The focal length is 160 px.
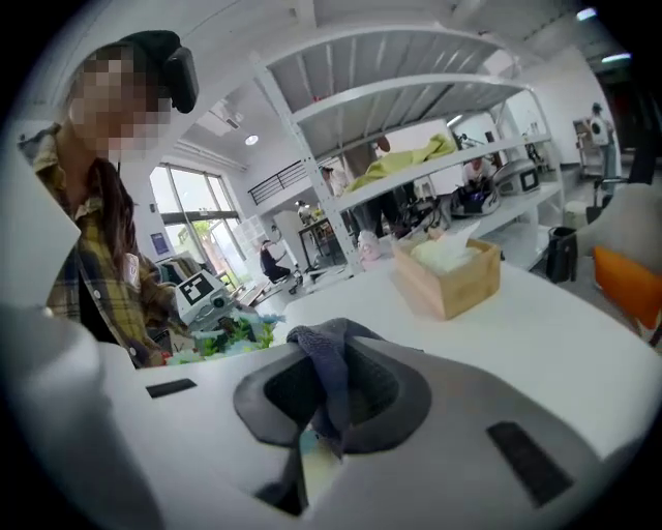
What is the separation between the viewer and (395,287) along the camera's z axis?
36.7 cm

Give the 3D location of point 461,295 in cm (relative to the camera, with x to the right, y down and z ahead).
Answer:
(18.8, 5.3, 19.2)

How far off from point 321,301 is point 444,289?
0.36m

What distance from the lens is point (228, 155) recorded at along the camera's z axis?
516.7 centimetres

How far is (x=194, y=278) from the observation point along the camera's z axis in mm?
246

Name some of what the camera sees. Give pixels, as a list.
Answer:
- cloth (319, 356)

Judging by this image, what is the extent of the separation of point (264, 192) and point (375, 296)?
26.185 ft

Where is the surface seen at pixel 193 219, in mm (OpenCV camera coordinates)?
(-4066, -1158, 3508)

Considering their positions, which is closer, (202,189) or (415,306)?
(415,306)

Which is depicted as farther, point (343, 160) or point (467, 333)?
point (343, 160)

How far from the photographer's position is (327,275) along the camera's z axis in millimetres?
2161

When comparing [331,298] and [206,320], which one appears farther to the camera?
[331,298]

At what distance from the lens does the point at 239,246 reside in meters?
4.93

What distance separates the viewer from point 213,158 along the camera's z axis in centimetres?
439.6

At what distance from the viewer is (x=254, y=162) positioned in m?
6.07

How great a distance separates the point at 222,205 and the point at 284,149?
11.851ft

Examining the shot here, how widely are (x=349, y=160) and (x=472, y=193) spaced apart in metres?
1.00

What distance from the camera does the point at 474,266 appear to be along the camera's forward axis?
0.590 feet
